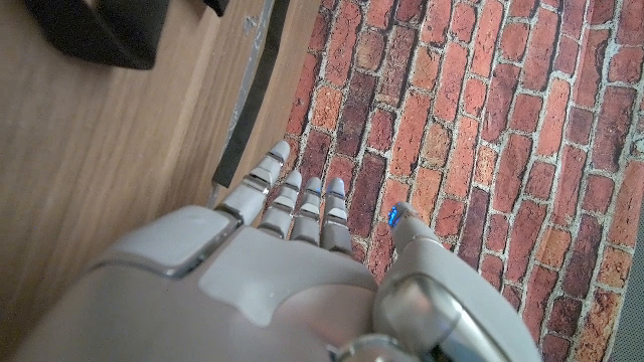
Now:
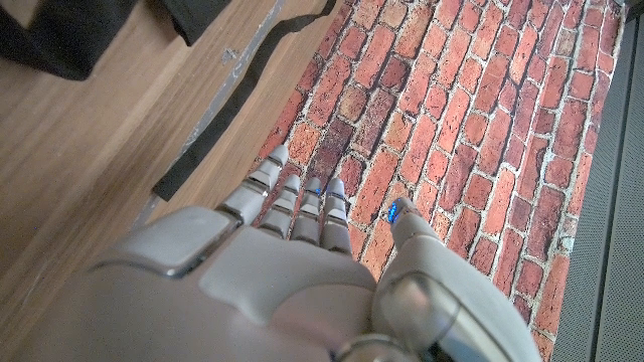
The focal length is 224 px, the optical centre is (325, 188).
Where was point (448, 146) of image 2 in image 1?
[484, 70]
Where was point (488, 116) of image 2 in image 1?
[529, 21]
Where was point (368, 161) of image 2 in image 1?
[398, 109]
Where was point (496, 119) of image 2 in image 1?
[540, 22]
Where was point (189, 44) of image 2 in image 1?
[221, 14]
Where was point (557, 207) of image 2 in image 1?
[628, 107]
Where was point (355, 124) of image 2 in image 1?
[377, 73]
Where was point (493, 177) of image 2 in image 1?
[543, 92]
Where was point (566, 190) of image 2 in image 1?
[637, 85]
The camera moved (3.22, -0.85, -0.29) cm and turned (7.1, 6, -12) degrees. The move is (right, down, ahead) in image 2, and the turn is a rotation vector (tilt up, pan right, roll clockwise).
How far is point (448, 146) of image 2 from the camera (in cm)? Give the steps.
In image 1: (484, 70)
Lens distortion: small, but non-square pixels can throw off triangulation
Depth by eye ≈ 61.2 cm
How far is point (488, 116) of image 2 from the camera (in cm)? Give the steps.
In image 1: (529, 21)
Lens distortion: small, but non-square pixels can throw off triangulation
Depth by eye ≈ 64.2 cm
